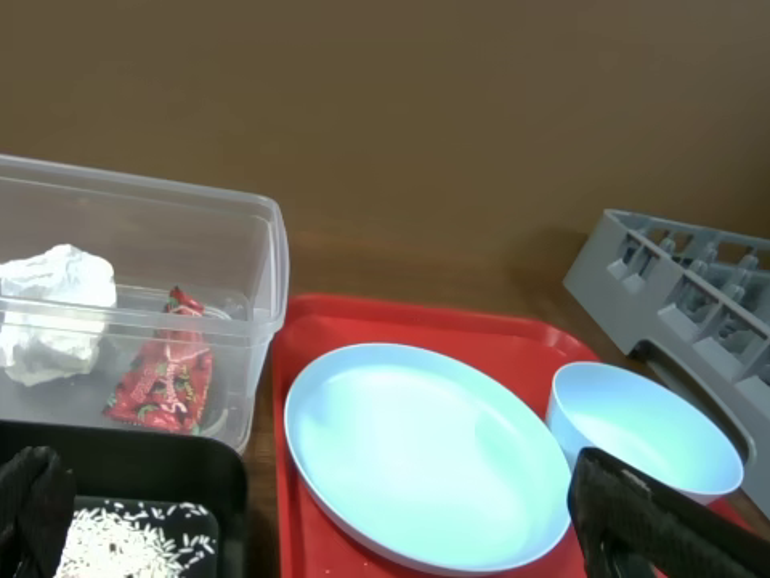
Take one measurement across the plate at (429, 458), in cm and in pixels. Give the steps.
Actual span: about 18.1 cm
Opposite edges: (289, 392), (565, 530)
Span in the image = sqrt((565 - 289)^2 + (530 - 392)^2) = 309 px
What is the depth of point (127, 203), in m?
0.392
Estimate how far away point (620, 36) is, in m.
0.554
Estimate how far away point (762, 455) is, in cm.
37.5
